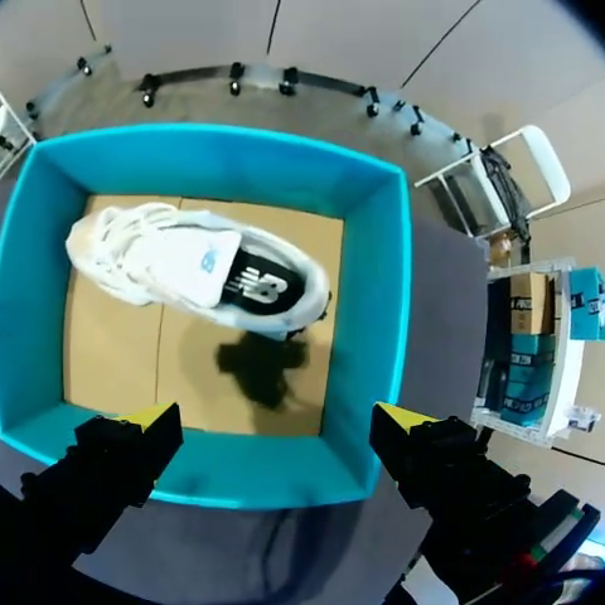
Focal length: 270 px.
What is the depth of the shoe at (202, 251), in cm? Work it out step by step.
True size ≈ 8.0 cm
Endpoints: (188, 311), (212, 213)
Size in pixels = sqrt((212 - 188)^2 + (311 - 213)^2) = 101 px
Distance from the camera = focal length * true size / size in pixels = 270 * 8.0 / 101 = 21.4 cm
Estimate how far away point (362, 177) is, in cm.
21.9
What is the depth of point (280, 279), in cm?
27.0
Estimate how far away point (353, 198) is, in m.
0.266
